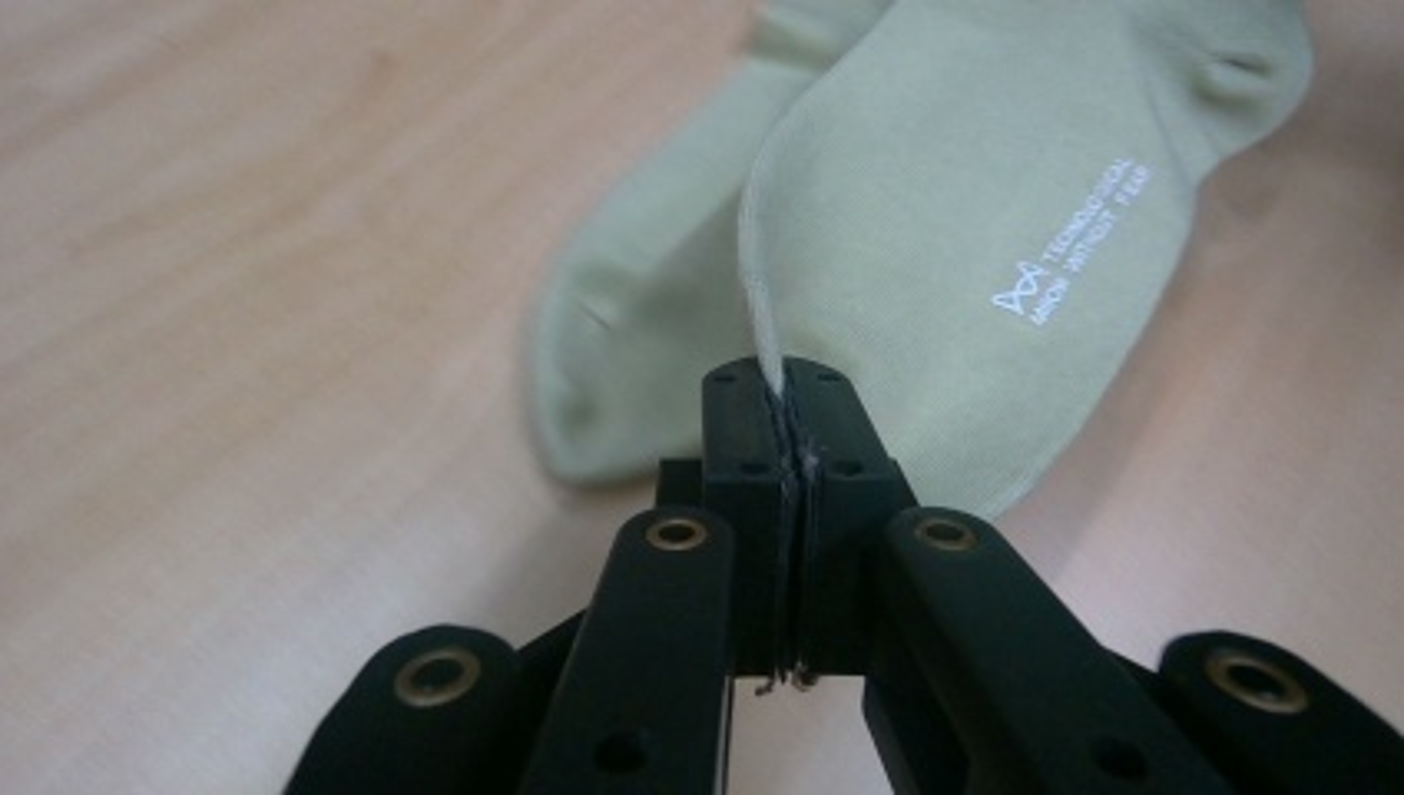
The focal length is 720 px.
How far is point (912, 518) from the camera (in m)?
0.08
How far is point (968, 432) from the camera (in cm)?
11.7
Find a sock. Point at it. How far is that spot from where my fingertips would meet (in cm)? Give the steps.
Where the fingertips would meet: pixel (763, 445), depth ≈ 11.4 cm
Sock: pixel (991, 157), depth ≈ 14.2 cm
Ahead = object depth - fingertip depth = 14.2 - 11.4 = 2.8 cm
Right of the fingertips ≈ 4.8 cm
Down from the fingertips ≈ -5.5 cm
Distance = sqrt(ahead^2 + right^2 + down^2) = sqrt(2.8^2 + 4.8^2 + (-5.5)^2) = 7.8 cm
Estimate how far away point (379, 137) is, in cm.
20.2
